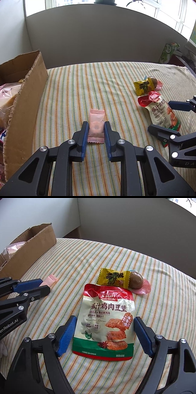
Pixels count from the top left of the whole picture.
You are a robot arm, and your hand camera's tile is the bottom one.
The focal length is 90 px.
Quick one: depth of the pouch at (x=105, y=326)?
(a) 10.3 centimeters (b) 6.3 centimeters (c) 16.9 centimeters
(a)
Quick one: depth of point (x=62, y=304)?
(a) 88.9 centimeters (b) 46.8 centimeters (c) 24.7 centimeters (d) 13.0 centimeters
(d)
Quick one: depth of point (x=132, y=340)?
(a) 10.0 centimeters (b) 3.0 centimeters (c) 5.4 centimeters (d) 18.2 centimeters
(a)
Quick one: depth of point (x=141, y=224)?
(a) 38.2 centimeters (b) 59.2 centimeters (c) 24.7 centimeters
(a)
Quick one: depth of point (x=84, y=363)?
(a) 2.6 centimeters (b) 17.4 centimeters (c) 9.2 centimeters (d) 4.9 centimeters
(c)
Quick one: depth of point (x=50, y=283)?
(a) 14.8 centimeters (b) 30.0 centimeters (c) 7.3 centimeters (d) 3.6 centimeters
(a)
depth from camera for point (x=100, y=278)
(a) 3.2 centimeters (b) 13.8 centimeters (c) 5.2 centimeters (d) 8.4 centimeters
(b)
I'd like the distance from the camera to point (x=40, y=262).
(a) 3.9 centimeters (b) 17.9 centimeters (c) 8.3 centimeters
(b)
